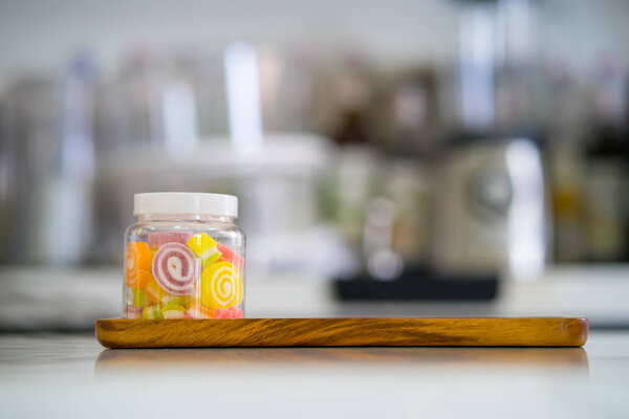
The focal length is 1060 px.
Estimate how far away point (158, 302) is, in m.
0.627
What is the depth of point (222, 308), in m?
0.637
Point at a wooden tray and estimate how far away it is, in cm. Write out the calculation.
Position in the image: (339, 334)
Opposite edges: (95, 330), (586, 330)
Span in the image = 586 - 95 = 491 px
Physical span ≈ 27.3 cm
Depth = focal length × physical span / span in the image = 1060 × 27.3 / 491 = 58.9 cm
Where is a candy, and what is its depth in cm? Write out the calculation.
Position in the image: (175, 269)
Opposite edges: (167, 243), (185, 294)
Span in the image = √((185 - 167)² + (294 - 243)²) = 54 px
Physical span ≈ 3.2 cm
Depth = focal length × physical span / span in the image = 1060 × 3.2 / 54 = 62.8 cm
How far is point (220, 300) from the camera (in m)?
0.637
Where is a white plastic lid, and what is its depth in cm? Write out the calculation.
Position in the image: (186, 203)
Opposite edges: (133, 202), (237, 204)
Span in the image = √((237 - 133)² + (204 - 202)²) = 104 px
Physical span ≈ 6.3 cm
Depth = focal length × physical span / span in the image = 1060 × 6.3 / 104 = 64.2 cm
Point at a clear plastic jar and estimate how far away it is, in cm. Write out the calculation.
Position in the image: (183, 258)
Opposite edges: (174, 317), (195, 193)
Span in the image = √((195 - 174)² + (317 - 193)²) = 126 px
Physical span ≈ 7.6 cm
Depth = focal length × physical span / span in the image = 1060 × 7.6 / 126 = 63.9 cm
